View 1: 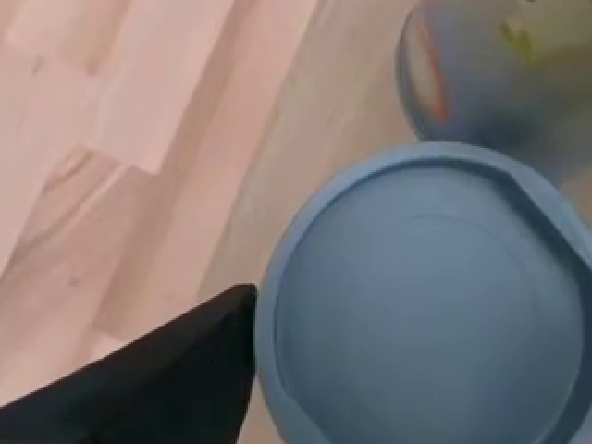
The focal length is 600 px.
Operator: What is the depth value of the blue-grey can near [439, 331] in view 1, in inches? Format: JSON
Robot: {"result_in": 4.3}
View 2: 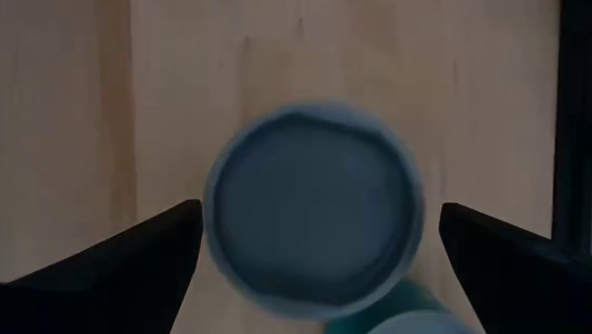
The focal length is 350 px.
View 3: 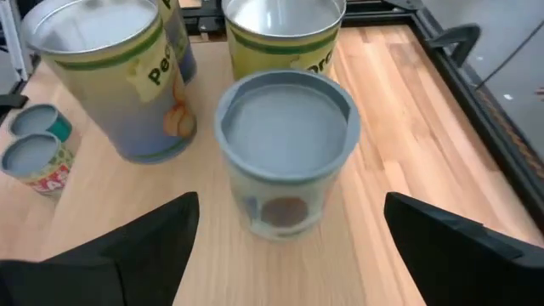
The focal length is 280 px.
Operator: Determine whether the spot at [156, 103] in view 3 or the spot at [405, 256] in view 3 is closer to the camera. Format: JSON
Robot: {"result": "spot at [405, 256] in view 3"}
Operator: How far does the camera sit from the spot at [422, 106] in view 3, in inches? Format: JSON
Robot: {"result_in": 17.3}
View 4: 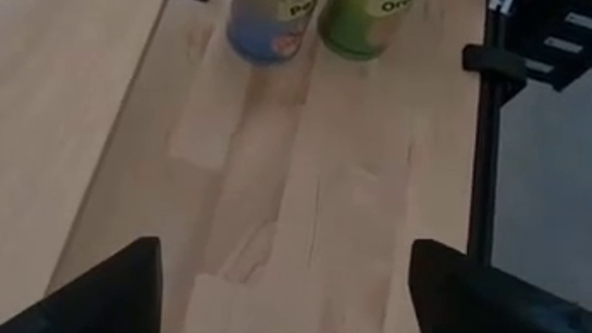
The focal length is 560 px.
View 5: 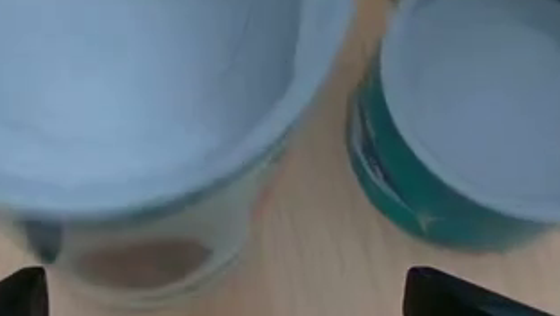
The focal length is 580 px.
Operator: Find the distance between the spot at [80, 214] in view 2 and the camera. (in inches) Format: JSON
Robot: {"result_in": 6.0}
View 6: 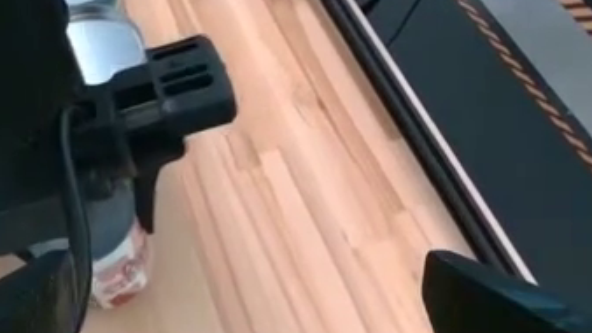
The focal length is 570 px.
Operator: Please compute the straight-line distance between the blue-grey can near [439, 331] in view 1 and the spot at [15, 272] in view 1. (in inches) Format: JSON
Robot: {"result_in": 9.7}
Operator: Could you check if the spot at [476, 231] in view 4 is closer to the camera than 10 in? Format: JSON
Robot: {"result": false}
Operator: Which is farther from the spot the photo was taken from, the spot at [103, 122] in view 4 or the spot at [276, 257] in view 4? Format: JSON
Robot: {"result": "spot at [276, 257] in view 4"}
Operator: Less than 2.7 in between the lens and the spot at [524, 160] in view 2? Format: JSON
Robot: {"result": false}
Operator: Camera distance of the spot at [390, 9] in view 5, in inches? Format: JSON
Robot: {"result_in": 7.0}
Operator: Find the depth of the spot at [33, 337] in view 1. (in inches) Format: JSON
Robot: {"result_in": 11.7}
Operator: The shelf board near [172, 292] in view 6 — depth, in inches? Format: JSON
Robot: {"result_in": 13.6}
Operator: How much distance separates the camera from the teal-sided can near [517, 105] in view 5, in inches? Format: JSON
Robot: {"result_in": 5.5}
